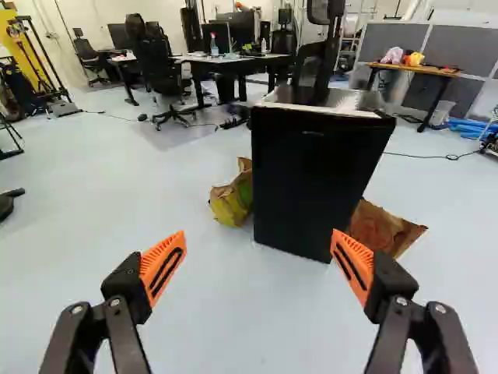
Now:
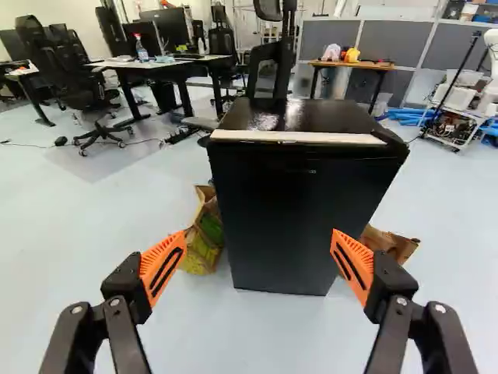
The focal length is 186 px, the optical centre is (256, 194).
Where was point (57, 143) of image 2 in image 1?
[139, 119]
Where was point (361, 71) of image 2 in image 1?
[423, 76]
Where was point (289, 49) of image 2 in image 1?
[333, 48]
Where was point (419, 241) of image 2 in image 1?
[426, 228]
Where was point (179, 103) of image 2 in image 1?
[237, 96]
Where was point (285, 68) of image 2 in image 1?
[327, 64]
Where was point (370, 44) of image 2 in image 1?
[439, 50]
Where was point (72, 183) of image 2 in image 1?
[148, 149]
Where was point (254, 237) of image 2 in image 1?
[274, 190]
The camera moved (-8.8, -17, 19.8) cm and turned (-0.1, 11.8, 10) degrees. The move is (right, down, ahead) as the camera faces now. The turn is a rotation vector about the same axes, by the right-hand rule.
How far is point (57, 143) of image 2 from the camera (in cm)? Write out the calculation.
In image 1: (139, 119)
Lens distortion: too large to triangulate
Estimated depth ≈ 229.9 cm
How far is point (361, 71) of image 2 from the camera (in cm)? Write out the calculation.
In image 1: (423, 76)
Lens distortion: too large to triangulate
Estimated depth ≈ 264.9 cm
